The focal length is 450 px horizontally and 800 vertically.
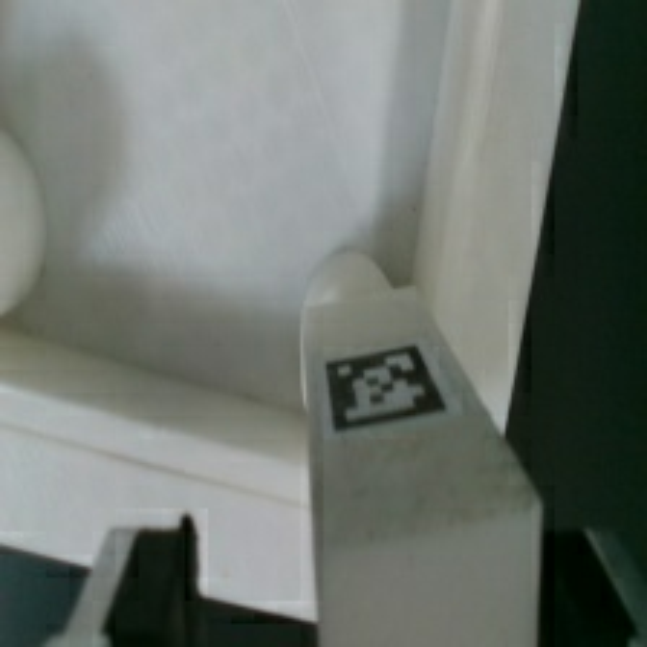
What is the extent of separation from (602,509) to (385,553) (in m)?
0.15

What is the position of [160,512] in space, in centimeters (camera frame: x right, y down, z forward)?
(-4.7, 3.1, 12.9)

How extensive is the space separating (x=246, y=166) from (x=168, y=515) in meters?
0.06

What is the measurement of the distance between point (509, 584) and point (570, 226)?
0.387 feet

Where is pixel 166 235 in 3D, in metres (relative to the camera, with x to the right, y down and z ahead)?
(-0.051, -0.015, 0.145)

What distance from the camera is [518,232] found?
128mm

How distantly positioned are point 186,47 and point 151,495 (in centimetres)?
7.5

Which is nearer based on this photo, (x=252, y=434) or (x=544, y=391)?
(x=252, y=434)

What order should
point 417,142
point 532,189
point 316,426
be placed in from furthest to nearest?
point 417,142
point 532,189
point 316,426

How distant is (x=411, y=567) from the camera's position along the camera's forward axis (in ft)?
0.21

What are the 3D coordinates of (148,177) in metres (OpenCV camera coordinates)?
(-0.056, -0.025, 0.142)

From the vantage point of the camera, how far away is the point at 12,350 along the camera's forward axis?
0.13m

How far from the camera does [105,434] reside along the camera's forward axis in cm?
12.6

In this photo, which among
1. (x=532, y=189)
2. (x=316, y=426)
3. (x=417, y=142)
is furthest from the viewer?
(x=417, y=142)

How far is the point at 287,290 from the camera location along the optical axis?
5.91 inches

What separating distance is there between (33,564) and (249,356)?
0.09 m

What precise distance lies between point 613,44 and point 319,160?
10.0 cm

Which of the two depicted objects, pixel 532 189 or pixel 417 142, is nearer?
pixel 532 189

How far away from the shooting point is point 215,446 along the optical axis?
0.424 ft

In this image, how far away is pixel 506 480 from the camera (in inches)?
2.59

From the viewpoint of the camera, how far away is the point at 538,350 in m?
0.16

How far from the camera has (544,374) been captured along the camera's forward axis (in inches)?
6.47
